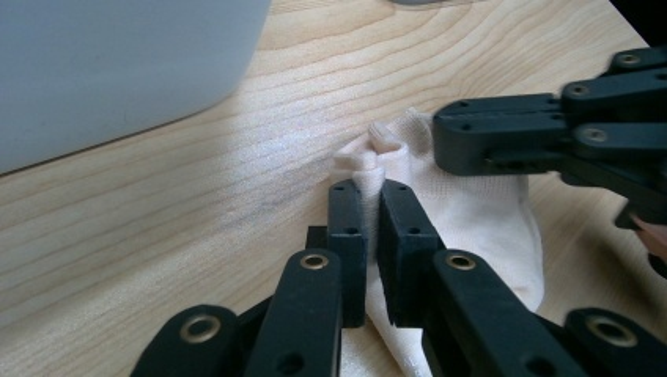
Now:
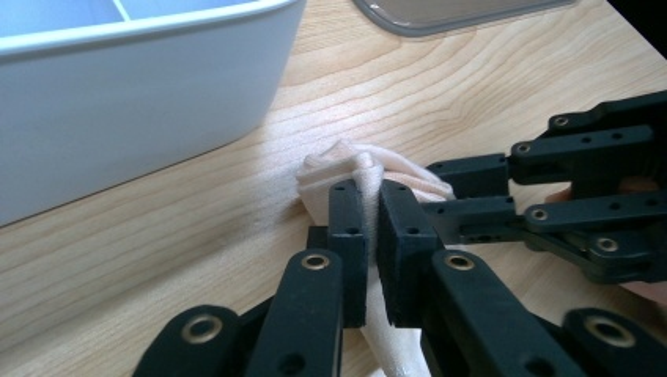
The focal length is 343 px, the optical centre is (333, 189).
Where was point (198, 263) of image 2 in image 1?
[155, 264]
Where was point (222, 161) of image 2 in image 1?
[186, 135]
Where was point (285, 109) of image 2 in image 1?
[264, 76]
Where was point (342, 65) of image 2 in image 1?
[330, 29]
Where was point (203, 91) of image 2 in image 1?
[155, 32]
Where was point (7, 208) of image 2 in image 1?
out of view
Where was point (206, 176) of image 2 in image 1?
[166, 154]
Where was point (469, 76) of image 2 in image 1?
[467, 51]
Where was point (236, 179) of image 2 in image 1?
[204, 159]
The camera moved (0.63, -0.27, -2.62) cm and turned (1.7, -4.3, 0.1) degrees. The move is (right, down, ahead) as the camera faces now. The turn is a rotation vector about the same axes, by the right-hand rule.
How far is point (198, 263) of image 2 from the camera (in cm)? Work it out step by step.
Same point in image 1: (155, 264)
Lens distortion: small
With the camera's turn undone = (155, 264) rotated by (-1.7, 4.3, -0.1) degrees = (186, 272)
Shift in x = 186 - 198 = -12 px
Pixels from centre = 186 - 333 = -147 px
Depth = (focal length * move right - pixels from centre * move ahead) / shift = (343 * 0.63 - (-147) * (-2.62)) / (-12) = (216.09 - 385.14) / (-12) = -169.05 / (-12) = 14.1 cm
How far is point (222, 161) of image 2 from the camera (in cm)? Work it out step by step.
Same point in image 1: (186, 135)
Lens distortion: small
With the camera's turn undone = (186, 135) rotated by (-1.7, 4.3, -0.1) degrees = (216, 147)
Shift in y = 147 - 161 = -14 px
Pixels from centre = 147 - 189 = -42 px
Depth = (focal length * move down - pixels from centre * move ahead) / shift = (343 * (-0.27) - (-42) * (-2.62)) / (-14) = (-92.61 - 110.04) / (-14) = -202.65 / (-14) = 14.5 cm
